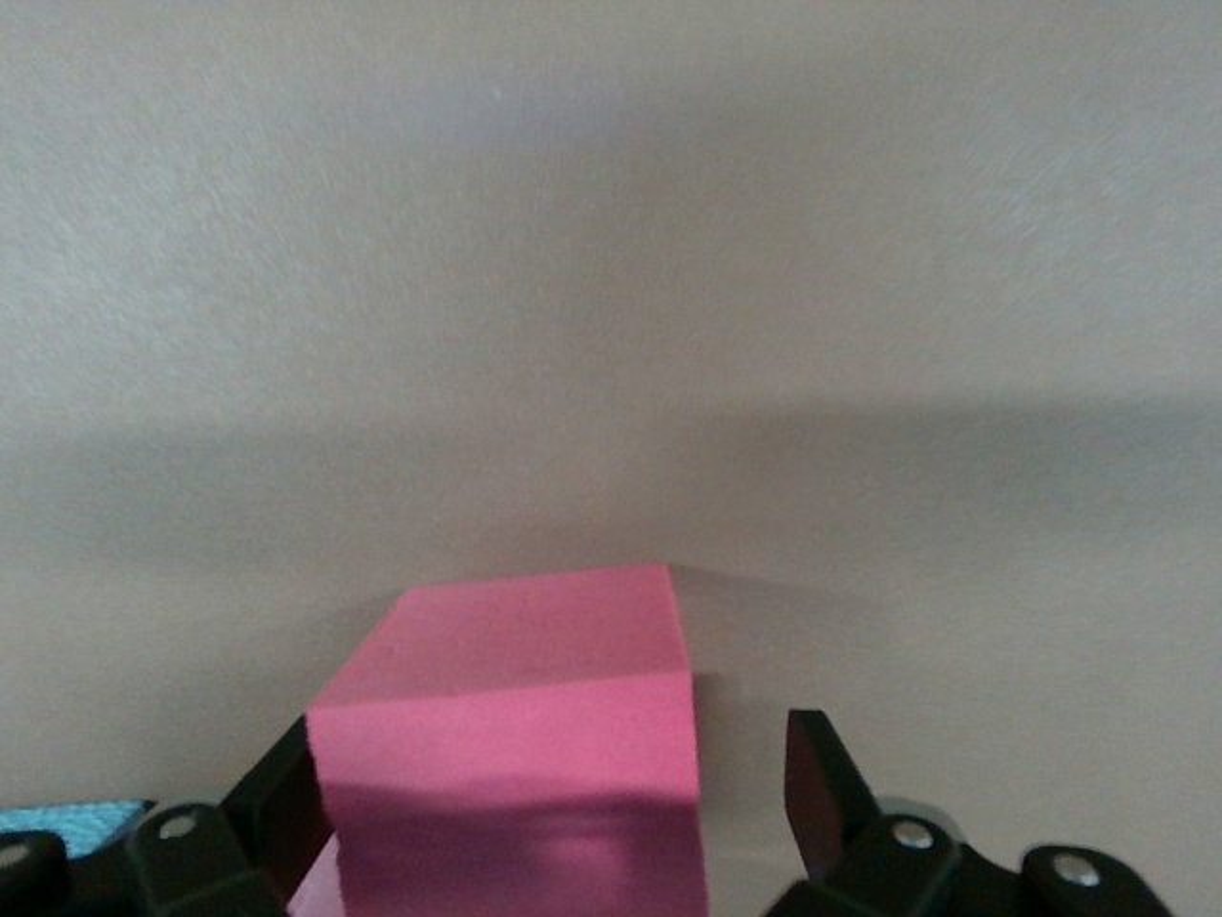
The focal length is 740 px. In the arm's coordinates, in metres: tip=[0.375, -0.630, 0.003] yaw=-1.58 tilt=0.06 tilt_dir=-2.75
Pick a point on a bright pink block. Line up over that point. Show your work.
Bright pink block: at (503, 740)
Where the gripper would land: (570, 746)
Gap right in the picture ≈ -0.007 m
Gap up in the picture ≈ 0.028 m
Picture right, in the arm's axes = (cos(yaw), sin(yaw)) = (cos(-1.58), sin(-1.58)) = (-0.009, -1.000)
Picture up, in the arm's axes = (-sin(yaw), cos(yaw)) = (1.000, -0.009)
Move = gap right × picture right + gap up × picture up = -0.007 × (-0.009, -1.000) + 0.028 × (1.000, -0.009) = (0.028, 0.007) m
Goal = tip + move = (0.375, -0.630) + (0.028, 0.007) = (0.403, -0.623) m
Length of the move = √(0.028² + 0.007²) = 0.029 m
Lined up already (within 0.02 m)? 0.029 ≥ 0.02, so no
